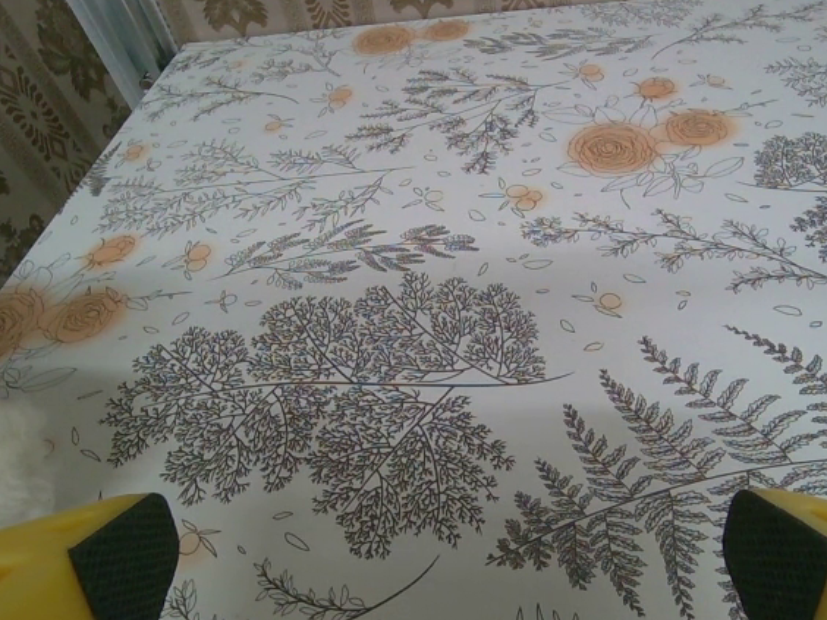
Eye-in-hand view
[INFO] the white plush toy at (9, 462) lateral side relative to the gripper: left
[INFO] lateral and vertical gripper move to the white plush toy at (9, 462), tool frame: left by 11 centimeters, down by 2 centimeters
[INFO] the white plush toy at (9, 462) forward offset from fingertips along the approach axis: 4 centimeters
